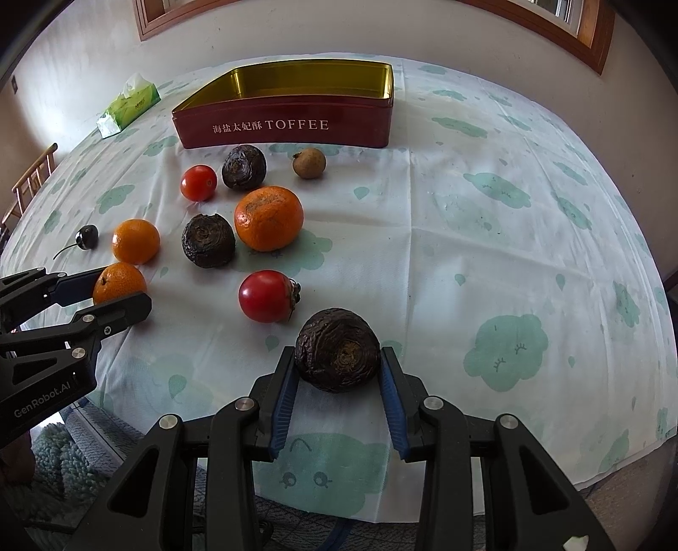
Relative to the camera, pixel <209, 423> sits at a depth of 0.071 m.
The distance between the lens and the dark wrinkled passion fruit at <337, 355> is 0.106 m.
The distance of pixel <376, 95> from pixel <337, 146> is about 0.164 m.
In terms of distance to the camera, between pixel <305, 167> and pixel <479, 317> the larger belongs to pixel <305, 167>.
